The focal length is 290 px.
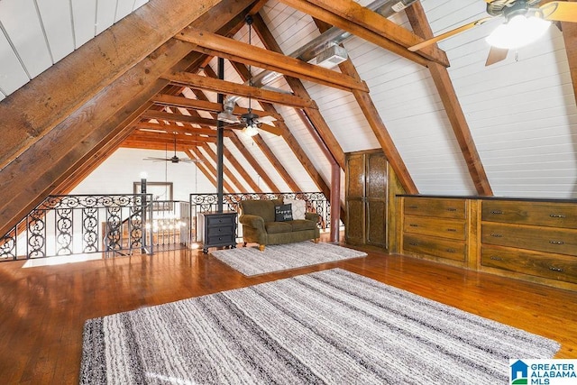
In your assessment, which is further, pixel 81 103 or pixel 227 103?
pixel 227 103

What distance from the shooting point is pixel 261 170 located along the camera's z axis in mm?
9055

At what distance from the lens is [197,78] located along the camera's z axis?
4.19 m

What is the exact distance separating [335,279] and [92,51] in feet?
10.7

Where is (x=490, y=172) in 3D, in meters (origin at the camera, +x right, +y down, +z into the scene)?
(2.79, -0.27, 4.03)

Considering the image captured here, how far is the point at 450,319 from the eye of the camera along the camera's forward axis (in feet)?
8.35

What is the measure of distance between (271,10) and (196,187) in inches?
313

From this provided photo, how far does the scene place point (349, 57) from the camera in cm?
421

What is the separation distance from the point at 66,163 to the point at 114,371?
98.3 inches

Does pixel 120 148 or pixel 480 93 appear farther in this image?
pixel 120 148

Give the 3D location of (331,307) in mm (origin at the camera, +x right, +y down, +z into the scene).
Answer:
(408, 1100, 2789)

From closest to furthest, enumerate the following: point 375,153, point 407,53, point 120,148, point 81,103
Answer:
point 81,103 < point 407,53 < point 375,153 < point 120,148

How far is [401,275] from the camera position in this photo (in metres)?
3.92

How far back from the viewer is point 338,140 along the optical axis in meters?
5.85

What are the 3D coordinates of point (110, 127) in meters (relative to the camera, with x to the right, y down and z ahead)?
(-2.21, -0.81, 3.64)

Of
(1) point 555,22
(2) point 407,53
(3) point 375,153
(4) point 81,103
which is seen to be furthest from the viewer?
(3) point 375,153

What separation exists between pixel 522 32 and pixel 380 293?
2525mm

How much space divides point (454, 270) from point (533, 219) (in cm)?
116

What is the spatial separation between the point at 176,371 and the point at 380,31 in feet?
10.4

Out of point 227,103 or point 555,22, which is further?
point 227,103

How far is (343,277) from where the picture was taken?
3.74 m

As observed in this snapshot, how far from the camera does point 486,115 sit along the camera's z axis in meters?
3.48

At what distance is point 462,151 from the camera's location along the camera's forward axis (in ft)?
12.7
